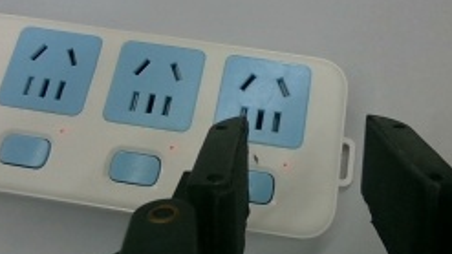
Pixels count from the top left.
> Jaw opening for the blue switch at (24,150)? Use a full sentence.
To grasp the blue switch at (24,150), the gripper must open about 0.011 metres.
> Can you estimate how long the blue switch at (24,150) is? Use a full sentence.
Physically, the blue switch at (24,150) is about 0.019 metres in length.
